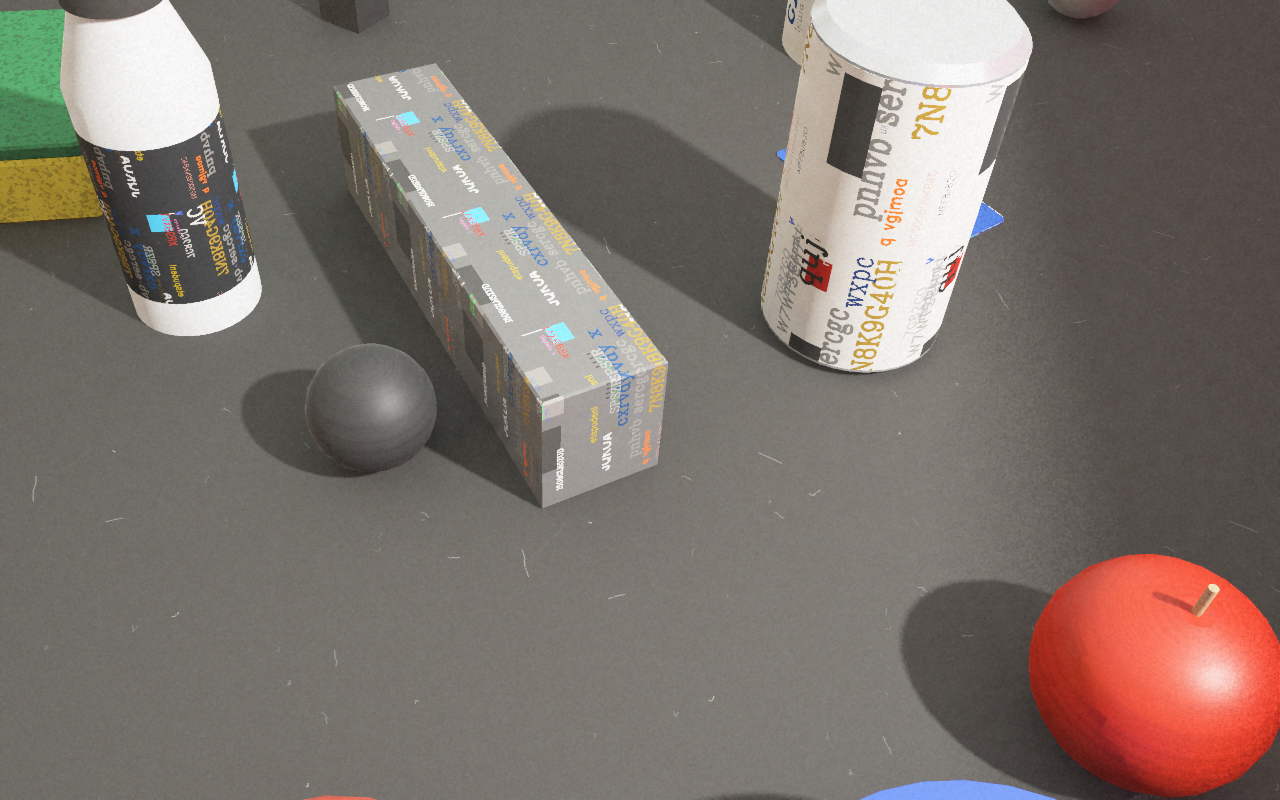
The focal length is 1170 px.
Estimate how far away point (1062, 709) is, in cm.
29.3
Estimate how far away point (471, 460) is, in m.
0.377
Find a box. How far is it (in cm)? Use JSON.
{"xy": [502, 286], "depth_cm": 36.4}
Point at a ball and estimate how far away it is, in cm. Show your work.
Location: (370, 408)
Opposite edges: (305, 408), (436, 408)
Span in pixels = 436 − 305 = 131 px
Physical span ≈ 3.9 cm
Distance from the camera = focal length × physical span ÷ span in pixels = 1170 × 3.9 ÷ 131 = 34.8 cm
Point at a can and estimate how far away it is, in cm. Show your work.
Location: (887, 172)
Opposite edges: (785, 161), (982, 195)
Span in pixels = √((982 − 785)² + (195 − 161)²) = 200 px
Physical span ≈ 6.2 cm
Distance from the camera = focal length × physical span ÷ span in pixels = 1170 × 6.2 ÷ 200 = 36.3 cm
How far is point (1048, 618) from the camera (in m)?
0.305
